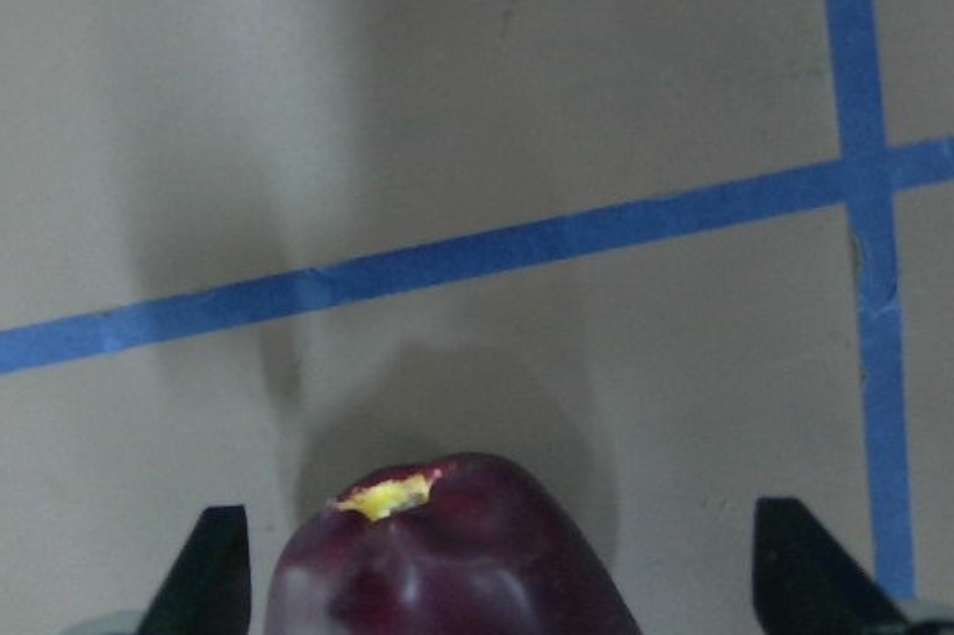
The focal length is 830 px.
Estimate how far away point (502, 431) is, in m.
0.192
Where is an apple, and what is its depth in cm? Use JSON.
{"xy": [451, 551], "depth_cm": 16.1}
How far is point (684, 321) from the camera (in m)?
0.188
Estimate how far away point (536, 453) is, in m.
0.194
